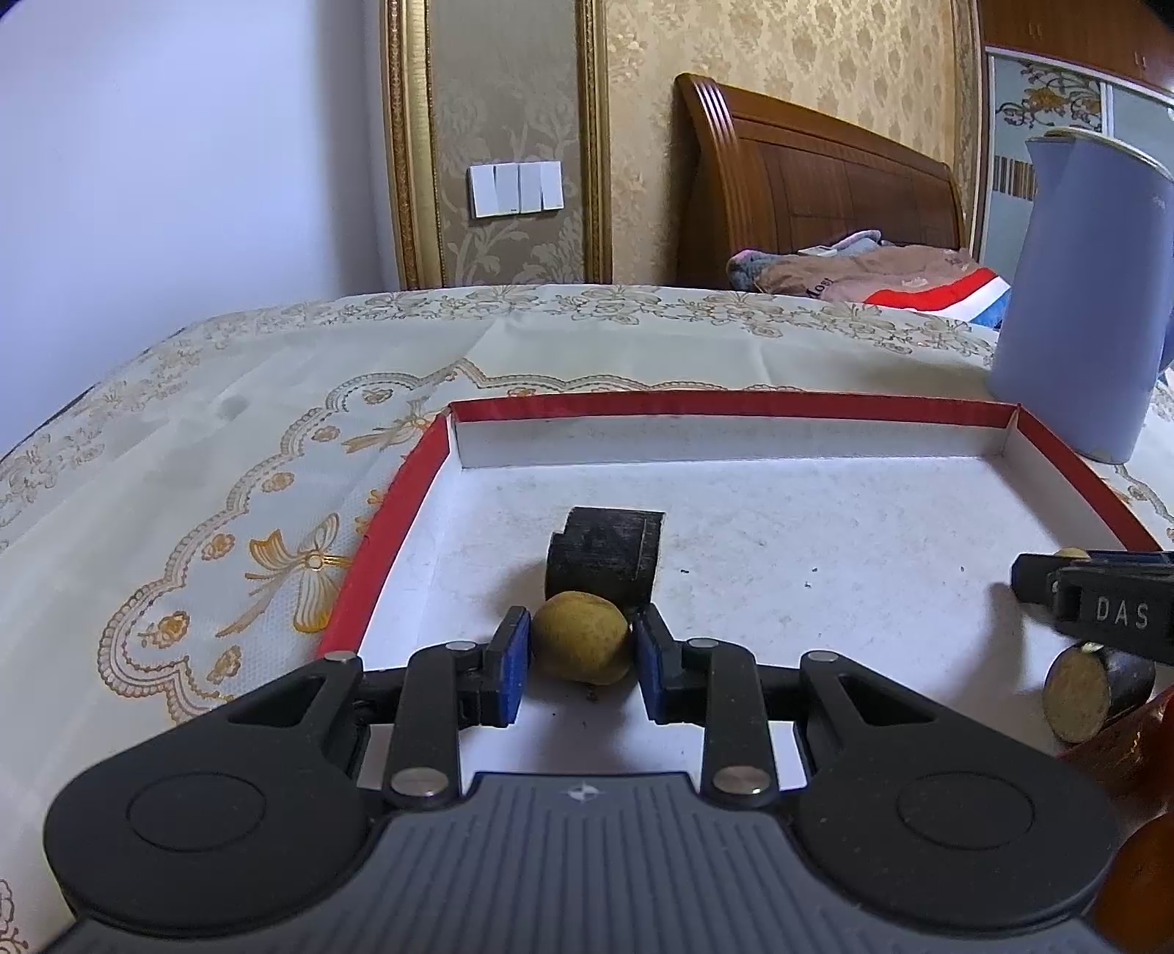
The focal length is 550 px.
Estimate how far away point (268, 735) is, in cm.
6.3
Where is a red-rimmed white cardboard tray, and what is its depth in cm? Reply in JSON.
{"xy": [866, 528], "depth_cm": 21.5}
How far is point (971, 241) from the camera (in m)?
2.17
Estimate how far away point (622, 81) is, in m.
0.88
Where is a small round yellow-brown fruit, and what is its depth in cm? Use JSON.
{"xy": [577, 630], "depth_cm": 14.0}
